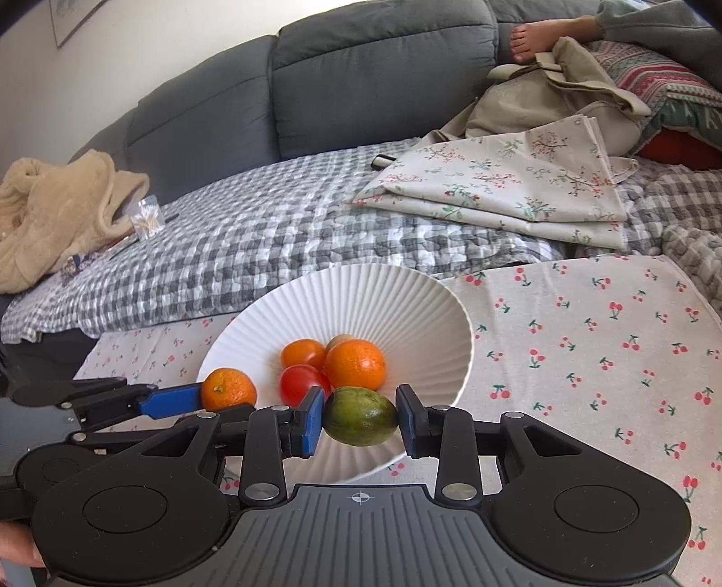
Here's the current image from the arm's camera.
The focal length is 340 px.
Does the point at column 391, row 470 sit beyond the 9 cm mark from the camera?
yes
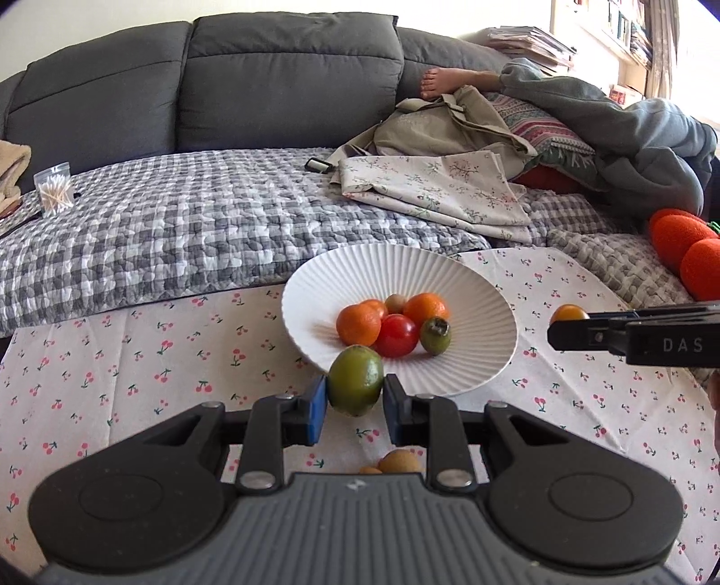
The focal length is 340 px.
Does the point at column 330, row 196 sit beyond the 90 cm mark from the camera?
no
